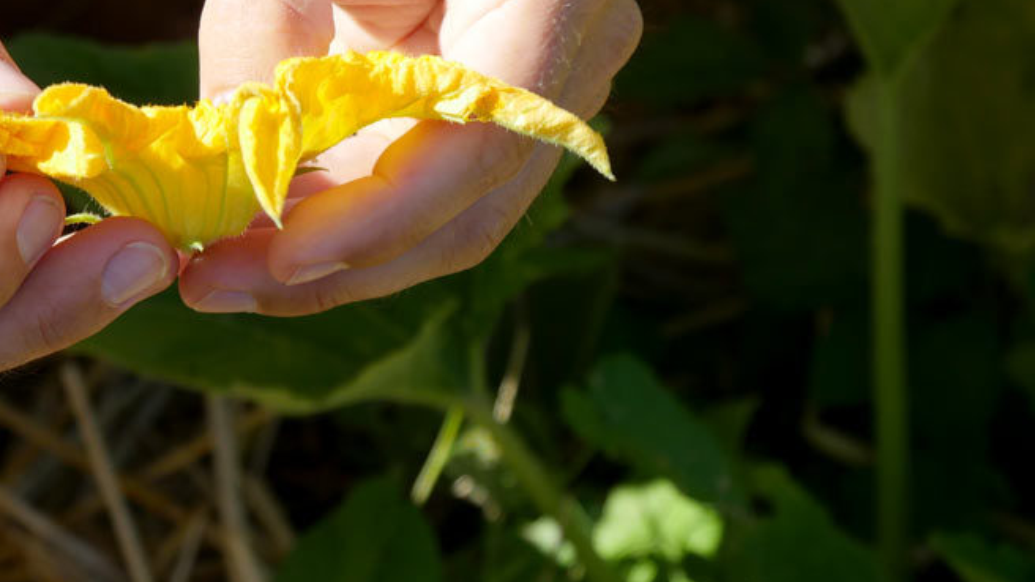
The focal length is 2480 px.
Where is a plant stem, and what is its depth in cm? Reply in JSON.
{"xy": [887, 328], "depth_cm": 72.7}
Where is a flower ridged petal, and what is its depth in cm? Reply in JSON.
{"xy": [215, 139], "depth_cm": 47.5}
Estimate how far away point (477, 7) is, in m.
0.515
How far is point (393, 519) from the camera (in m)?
0.700
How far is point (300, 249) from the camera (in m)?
0.501
